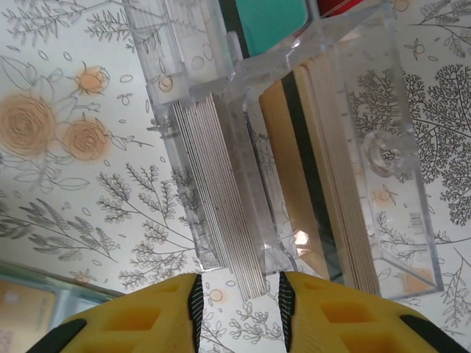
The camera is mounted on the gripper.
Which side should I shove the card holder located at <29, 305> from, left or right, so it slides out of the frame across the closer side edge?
right
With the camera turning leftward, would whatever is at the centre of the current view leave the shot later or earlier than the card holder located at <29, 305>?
earlier
